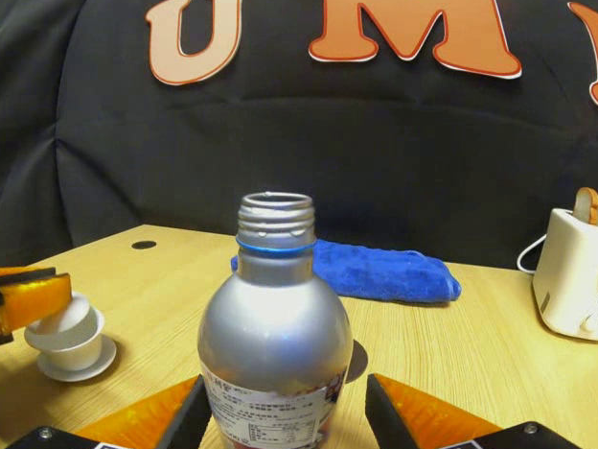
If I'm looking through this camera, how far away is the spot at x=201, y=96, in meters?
Roughly 0.507 meters from the viewpoint.

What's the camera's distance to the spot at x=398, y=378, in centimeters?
Roughly 21.5 centimeters.

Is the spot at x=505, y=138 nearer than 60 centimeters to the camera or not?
Yes

